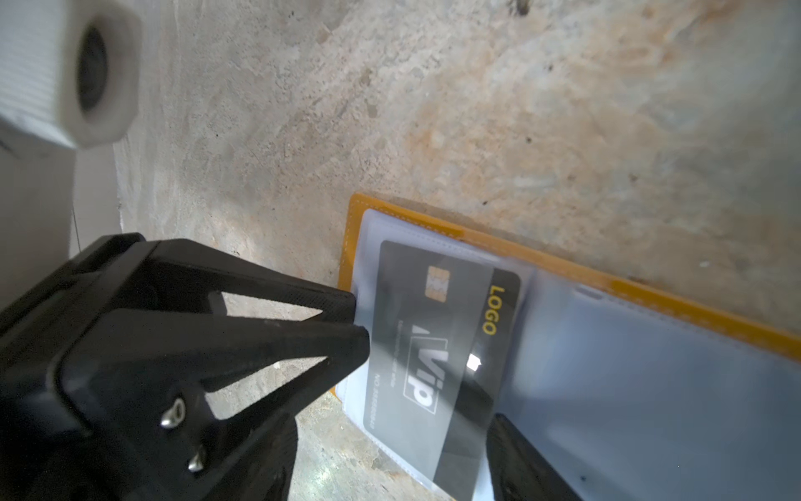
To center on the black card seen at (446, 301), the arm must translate right.
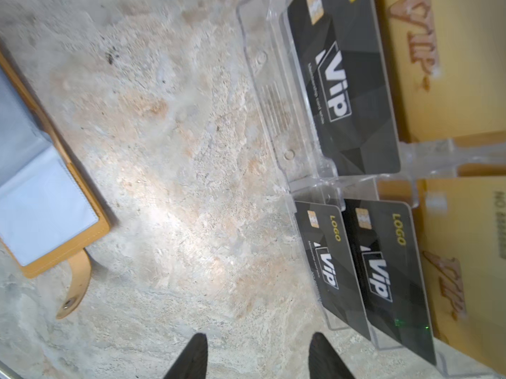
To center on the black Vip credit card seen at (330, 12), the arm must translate right.
